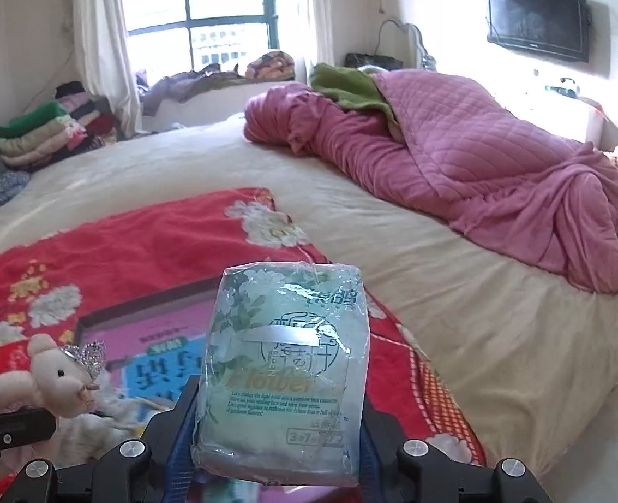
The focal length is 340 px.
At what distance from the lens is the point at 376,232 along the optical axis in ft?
1.945

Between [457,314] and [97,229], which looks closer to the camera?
[457,314]

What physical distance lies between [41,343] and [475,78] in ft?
8.789

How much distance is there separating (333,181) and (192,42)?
3196 mm

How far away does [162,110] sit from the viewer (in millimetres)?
2542

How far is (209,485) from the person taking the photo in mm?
180

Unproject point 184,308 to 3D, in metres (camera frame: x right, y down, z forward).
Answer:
(-0.161, 0.071, 0.409)

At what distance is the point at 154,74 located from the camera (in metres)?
2.844

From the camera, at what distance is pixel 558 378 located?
0.296 metres

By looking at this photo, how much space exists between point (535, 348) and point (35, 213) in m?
1.259

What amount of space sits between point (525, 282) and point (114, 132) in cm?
268.5

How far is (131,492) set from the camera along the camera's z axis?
5.3cm

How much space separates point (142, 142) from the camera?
1.472m

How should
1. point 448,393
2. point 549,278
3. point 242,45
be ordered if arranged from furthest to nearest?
point 242,45 → point 549,278 → point 448,393

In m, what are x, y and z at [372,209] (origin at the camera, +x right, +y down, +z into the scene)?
(0.135, -0.090, 0.701)

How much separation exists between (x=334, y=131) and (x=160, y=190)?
0.499 meters

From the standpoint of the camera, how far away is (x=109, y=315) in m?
0.371

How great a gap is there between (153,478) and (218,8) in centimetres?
399.8

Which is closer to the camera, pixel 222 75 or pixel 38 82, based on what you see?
pixel 38 82

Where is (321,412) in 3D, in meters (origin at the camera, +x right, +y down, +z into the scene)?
(0.004, 0.044, 0.086)

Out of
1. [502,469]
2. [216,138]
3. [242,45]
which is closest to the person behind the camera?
[502,469]

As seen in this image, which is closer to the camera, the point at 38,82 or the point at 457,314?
the point at 457,314

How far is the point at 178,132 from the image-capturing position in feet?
5.256
